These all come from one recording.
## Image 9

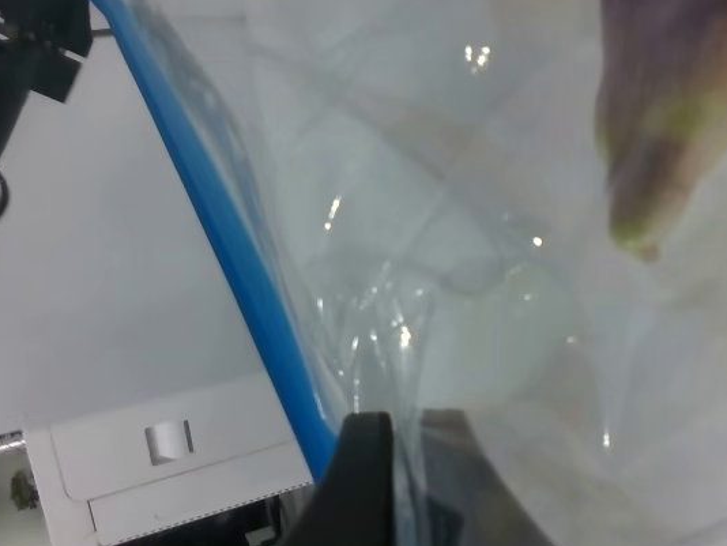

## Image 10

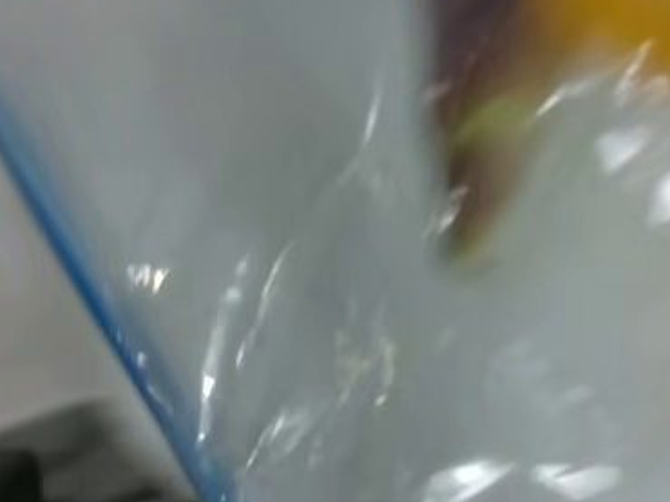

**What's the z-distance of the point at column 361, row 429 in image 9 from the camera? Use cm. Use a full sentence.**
The distance from the camera to the point at column 361, row 429 in image 9 comes out to 10.8 centimeters.

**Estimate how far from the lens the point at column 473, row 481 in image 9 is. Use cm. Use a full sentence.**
The distance between the lens and the point at column 473, row 481 in image 9 is 9.6 centimeters.

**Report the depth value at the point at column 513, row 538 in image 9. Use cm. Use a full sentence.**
The z-distance from the camera to the point at column 513, row 538 in image 9 is 8.5 centimeters.

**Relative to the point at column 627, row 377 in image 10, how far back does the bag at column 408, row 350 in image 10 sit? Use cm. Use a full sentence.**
The camera's distance to the bag at column 408, row 350 in image 10 is greater than its distance to the point at column 627, row 377 in image 10 by 5.9 centimeters.

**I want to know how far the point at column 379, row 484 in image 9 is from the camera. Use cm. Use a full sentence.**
The point at column 379, row 484 in image 9 lies at roughly 9.4 centimeters from the camera.

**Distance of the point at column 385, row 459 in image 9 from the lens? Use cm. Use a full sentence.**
The distance from the camera to the point at column 385, row 459 in image 9 is 10.0 centimeters.

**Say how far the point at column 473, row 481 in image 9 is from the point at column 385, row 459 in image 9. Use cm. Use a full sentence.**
The vector from the point at column 473, row 481 in image 9 to the point at column 385, row 459 in image 9 has a length of 1.1 centimeters.

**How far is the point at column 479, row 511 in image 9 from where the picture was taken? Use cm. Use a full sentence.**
The camera sees the point at column 479, row 511 in image 9 at a depth of 9.0 centimeters.

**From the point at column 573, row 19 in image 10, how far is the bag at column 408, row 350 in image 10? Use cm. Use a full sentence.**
The actual distance between the point at column 573, row 19 in image 10 and the bag at column 408, row 350 in image 10 is close to 12.6 centimeters.

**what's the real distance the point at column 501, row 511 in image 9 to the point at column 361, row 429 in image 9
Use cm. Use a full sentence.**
The 3D distance between the point at column 501, row 511 in image 9 and the point at column 361, row 429 in image 9 comes to 2.4 centimeters.

